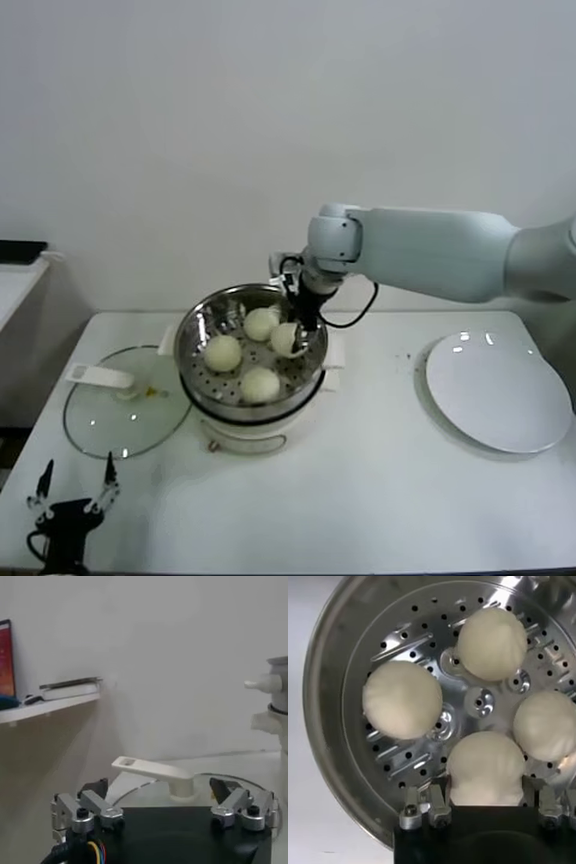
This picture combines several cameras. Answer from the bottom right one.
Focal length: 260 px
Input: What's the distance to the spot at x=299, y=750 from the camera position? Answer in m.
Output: 0.424 m
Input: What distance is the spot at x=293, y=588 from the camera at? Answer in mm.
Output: 461 mm
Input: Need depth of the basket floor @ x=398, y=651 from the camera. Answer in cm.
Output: 29.3 cm
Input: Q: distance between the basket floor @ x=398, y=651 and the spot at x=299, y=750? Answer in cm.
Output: 24.1 cm
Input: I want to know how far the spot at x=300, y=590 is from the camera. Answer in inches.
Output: 18.2 in
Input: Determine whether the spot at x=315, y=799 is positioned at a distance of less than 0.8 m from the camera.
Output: yes
